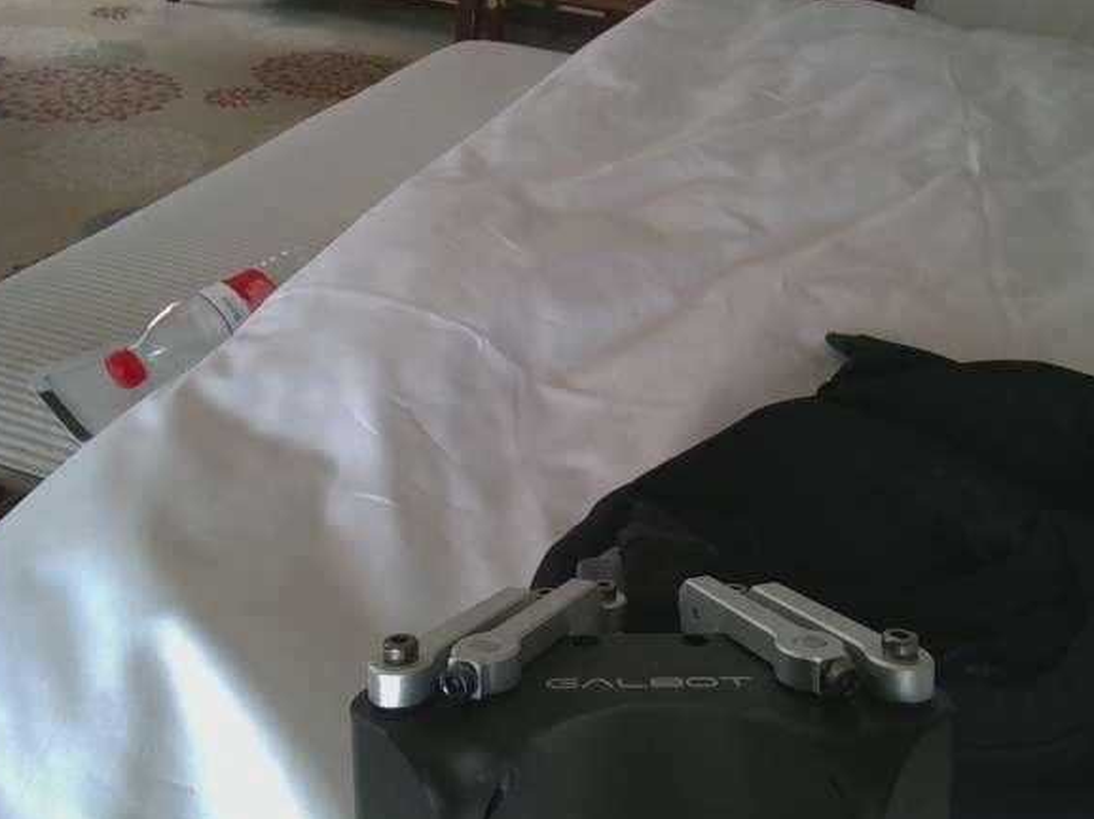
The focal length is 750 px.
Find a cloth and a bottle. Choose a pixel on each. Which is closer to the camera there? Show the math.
Cloth: pixel (992, 507), depth ≈ 34.4 cm
Bottle: pixel (184, 332), depth ≈ 64.2 cm
Comparison: 34.4 < 64.2
Closer: cloth
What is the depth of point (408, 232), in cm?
48.8
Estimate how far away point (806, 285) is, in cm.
52.7
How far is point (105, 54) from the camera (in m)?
2.620
